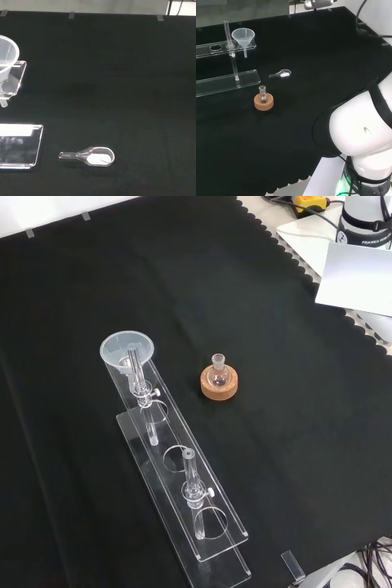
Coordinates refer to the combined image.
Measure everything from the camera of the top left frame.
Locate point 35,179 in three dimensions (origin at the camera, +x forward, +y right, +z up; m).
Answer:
(0.455, -0.113, -0.148)

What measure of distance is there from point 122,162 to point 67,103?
19.4cm

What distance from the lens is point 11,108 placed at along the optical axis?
0.572m

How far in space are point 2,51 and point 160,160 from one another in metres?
0.346

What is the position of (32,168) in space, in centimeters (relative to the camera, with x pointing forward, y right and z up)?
(47.0, -12.2, -13.2)

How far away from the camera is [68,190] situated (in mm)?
443

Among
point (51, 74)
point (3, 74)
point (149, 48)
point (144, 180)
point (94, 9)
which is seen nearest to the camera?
point (3, 74)

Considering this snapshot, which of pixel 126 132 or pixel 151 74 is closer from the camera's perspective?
pixel 126 132

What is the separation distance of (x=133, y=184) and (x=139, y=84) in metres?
0.272

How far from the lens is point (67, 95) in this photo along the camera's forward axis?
60.5 centimetres

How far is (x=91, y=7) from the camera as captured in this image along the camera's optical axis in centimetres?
127.8

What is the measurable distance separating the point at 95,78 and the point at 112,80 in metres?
0.046

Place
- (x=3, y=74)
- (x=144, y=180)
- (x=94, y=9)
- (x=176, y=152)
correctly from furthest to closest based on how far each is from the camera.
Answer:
1. (x=94, y=9)
2. (x=176, y=152)
3. (x=144, y=180)
4. (x=3, y=74)

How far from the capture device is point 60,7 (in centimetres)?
127.3

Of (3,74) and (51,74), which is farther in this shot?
(51,74)

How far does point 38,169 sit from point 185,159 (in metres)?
0.284

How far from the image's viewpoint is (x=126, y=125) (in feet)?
1.794

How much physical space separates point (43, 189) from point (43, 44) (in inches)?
17.82

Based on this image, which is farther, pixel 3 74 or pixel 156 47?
pixel 156 47

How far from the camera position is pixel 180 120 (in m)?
0.563

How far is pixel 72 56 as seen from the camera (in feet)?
2.347

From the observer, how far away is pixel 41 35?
78.6cm

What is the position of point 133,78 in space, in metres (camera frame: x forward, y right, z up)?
(0.655, 0.093, 0.050)
